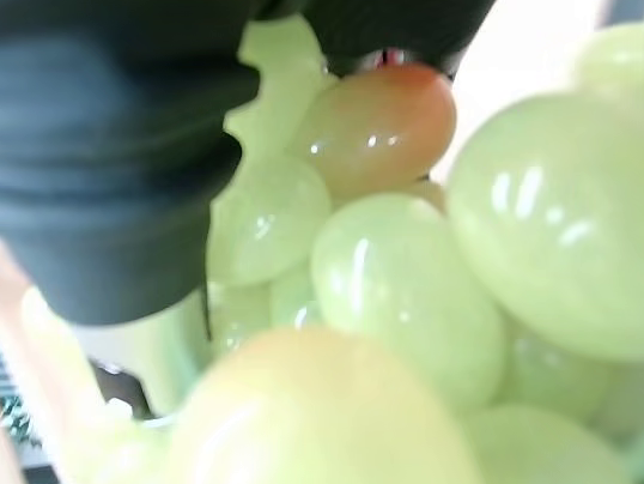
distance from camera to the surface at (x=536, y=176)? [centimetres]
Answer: 7.5 cm
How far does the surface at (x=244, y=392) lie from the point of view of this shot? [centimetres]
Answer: 6.6 cm
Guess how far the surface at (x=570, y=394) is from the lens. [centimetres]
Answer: 7.9 cm
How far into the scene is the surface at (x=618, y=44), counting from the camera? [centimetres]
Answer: 8.9 cm
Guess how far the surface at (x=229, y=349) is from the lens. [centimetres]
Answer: 9.2 cm
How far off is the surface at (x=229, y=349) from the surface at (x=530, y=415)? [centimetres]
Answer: 6.5 cm
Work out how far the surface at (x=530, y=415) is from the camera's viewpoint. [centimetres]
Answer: 7.4 cm
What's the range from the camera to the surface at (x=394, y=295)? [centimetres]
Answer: 7.8 cm
